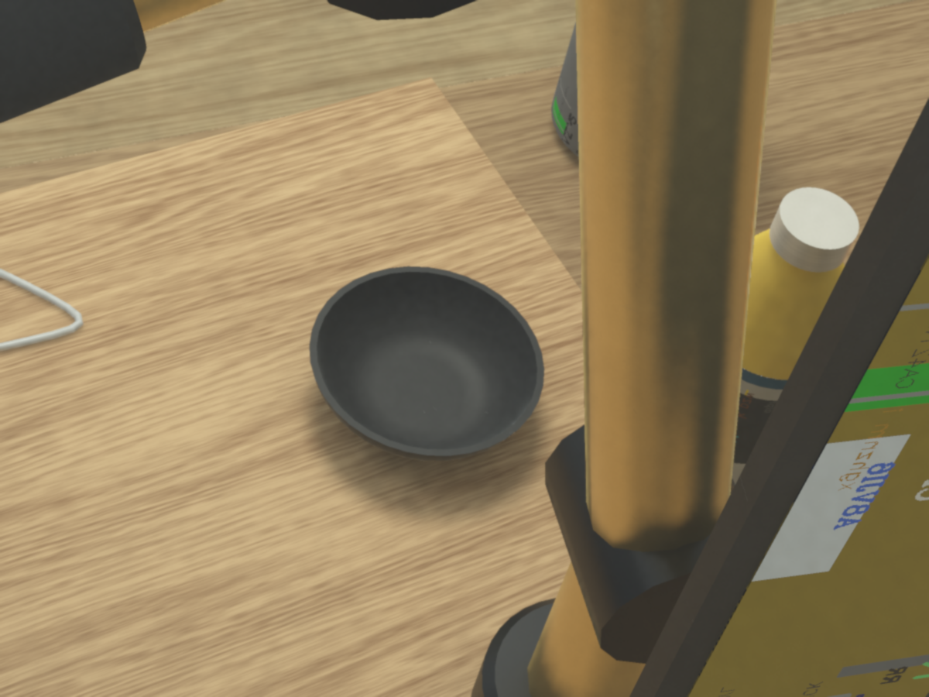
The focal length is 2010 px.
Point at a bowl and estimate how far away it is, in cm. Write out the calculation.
Position in the image: (426, 362)
Endpoints: (310, 363), (543, 363)
Size in the image = 543 − 310 = 233 px
True size ≈ 9.6 cm
Distance from the camera = focal length × true size ÷ size in the image = 2010 × 9.6 ÷ 233 = 82.8 cm
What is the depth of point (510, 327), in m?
0.85
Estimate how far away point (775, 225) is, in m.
0.74
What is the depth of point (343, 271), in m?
0.88
